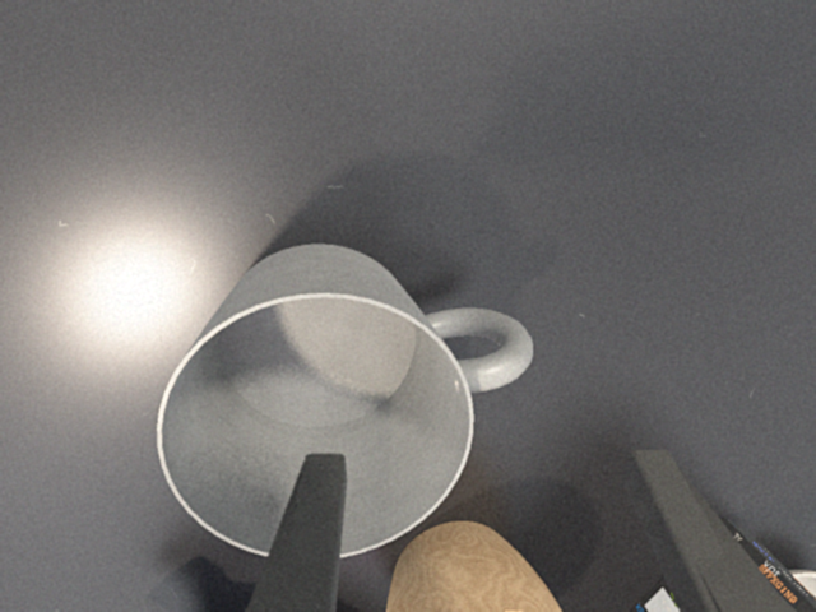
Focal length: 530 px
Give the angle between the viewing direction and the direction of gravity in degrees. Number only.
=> 23
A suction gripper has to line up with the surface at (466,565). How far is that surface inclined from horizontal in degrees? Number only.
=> 82
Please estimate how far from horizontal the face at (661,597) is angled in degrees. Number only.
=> 90
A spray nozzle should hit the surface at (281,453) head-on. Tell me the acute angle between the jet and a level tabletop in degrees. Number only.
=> 4
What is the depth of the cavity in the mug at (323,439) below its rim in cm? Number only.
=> 6.3
